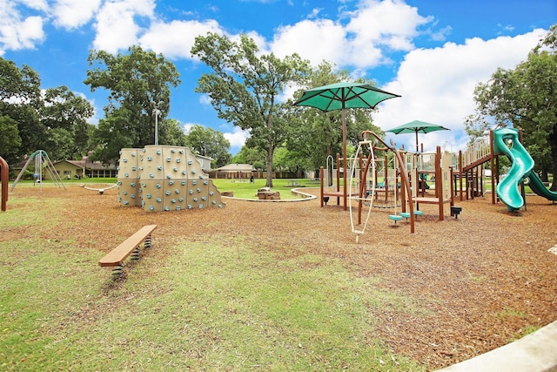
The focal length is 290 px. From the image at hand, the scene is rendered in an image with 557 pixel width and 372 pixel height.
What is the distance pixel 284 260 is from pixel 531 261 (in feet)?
12.6

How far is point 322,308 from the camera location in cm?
306

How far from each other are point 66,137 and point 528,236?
1988 inches

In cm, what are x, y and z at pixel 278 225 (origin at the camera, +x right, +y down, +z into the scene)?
(-1, 105, 781)

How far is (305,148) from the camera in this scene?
3297cm

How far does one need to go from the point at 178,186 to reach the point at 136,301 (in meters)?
7.43

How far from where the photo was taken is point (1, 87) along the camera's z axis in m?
35.9

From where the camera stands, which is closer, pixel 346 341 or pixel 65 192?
pixel 346 341

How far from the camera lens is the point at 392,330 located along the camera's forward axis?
2.67 meters

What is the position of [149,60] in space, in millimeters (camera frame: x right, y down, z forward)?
(-16527, -16027, 37375)

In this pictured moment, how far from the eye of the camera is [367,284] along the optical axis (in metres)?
3.69

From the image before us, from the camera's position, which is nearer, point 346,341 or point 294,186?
point 346,341

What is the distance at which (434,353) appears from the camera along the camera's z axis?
2.36m

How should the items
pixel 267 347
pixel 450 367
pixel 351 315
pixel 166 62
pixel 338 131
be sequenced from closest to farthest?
pixel 450 367, pixel 267 347, pixel 351 315, pixel 338 131, pixel 166 62

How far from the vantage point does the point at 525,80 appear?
1733 centimetres

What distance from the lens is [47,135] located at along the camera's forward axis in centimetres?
3844

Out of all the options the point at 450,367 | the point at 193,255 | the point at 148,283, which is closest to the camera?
the point at 450,367

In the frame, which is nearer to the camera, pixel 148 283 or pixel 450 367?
pixel 450 367

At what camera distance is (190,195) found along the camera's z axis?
417 inches

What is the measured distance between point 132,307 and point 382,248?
4180mm

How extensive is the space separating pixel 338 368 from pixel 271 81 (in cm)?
2974

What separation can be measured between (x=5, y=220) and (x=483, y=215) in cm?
1400

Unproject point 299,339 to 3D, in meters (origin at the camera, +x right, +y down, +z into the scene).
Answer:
(0.18, 1.33, 2.53)
